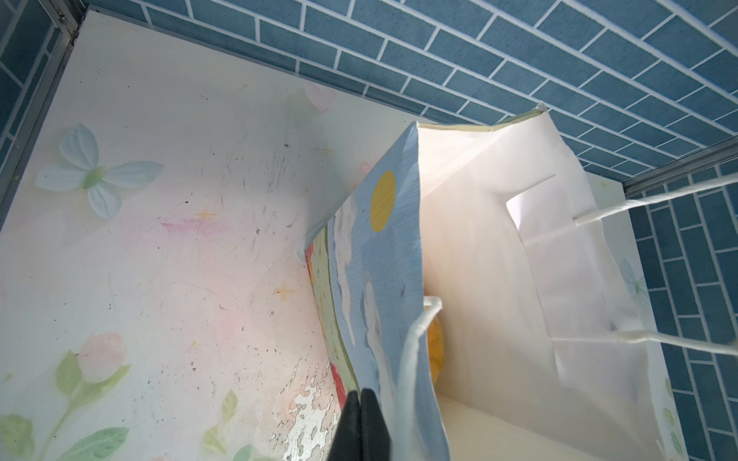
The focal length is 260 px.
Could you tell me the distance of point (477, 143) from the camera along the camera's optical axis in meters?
0.160

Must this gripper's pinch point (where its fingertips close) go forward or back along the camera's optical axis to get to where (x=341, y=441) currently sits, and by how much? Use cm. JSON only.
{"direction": "back", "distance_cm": 2.5}

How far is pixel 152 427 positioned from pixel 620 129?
0.900 metres

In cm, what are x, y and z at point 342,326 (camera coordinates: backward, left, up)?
(-23.2, 1.5, -6.2)

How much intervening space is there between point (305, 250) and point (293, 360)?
0.137m

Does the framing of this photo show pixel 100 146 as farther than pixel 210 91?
No

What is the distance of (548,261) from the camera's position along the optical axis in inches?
7.06

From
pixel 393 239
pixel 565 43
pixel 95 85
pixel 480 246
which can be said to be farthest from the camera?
pixel 565 43

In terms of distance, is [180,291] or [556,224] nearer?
[556,224]

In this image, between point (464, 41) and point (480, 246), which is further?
point (464, 41)

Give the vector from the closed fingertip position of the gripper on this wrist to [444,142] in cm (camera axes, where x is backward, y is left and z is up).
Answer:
(-5.3, -5.0, 10.9)

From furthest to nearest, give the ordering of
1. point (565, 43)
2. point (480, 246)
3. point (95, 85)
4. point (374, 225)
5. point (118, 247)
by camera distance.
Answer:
point (565, 43) > point (95, 85) > point (118, 247) > point (480, 246) > point (374, 225)

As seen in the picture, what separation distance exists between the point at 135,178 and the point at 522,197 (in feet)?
1.396

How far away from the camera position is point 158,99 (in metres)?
0.360

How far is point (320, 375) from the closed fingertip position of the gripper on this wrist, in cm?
27.1

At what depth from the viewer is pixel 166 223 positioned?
327mm

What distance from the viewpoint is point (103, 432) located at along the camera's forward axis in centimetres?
26.5

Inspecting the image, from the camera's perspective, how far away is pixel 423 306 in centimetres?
10.5

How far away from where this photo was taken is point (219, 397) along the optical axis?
0.992ft

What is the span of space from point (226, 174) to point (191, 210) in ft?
0.212

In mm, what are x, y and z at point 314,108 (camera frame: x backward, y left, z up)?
(-433, 76, 224)

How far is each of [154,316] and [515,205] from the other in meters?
0.381

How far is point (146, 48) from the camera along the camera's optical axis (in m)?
0.371

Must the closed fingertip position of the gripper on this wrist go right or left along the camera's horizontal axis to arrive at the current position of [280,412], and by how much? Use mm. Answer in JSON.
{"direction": "left", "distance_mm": 96}

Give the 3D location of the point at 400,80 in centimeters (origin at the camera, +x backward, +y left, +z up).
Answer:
(-45.6, -7.2, 28.2)

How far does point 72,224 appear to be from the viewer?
0.974ft

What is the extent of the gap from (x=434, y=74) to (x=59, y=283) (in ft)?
1.889
